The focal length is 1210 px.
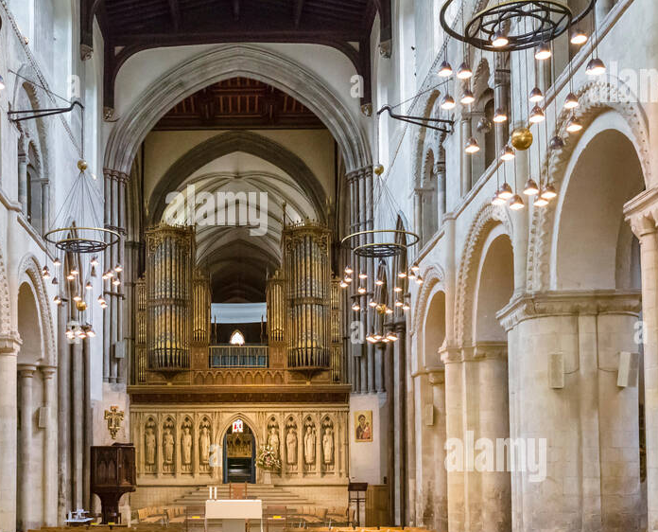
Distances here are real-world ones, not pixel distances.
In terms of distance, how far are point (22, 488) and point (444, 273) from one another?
961cm

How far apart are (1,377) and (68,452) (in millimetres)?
8358

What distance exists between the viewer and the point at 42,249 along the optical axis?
24.9 m

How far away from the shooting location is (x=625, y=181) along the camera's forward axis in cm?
1523

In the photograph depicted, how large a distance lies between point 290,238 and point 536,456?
25.4 metres

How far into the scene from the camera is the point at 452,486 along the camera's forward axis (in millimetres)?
22169

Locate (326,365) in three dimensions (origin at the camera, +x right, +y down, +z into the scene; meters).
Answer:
(-0.09, 3.24, 39.48)

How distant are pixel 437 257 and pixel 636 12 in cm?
1204

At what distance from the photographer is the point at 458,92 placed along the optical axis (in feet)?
69.3

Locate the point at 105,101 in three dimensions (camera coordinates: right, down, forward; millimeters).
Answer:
(-6409, -4712, 34258)

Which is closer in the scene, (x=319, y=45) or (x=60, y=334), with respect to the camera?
(x=60, y=334)

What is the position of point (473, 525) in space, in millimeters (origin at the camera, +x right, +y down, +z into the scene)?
(2451, 4446, 21082)

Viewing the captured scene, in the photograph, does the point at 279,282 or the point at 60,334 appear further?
the point at 279,282

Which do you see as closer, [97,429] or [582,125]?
[582,125]

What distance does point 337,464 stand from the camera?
38.3 meters

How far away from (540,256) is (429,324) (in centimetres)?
1003

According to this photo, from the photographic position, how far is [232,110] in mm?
41258

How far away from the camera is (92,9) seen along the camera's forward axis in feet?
98.6

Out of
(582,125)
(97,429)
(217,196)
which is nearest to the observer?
(582,125)

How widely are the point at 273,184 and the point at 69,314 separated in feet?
60.6

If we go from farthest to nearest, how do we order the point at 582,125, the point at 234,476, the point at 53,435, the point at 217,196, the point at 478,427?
the point at 217,196, the point at 234,476, the point at 53,435, the point at 478,427, the point at 582,125

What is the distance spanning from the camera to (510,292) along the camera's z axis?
21150mm

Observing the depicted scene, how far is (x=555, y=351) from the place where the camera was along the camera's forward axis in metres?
15.8
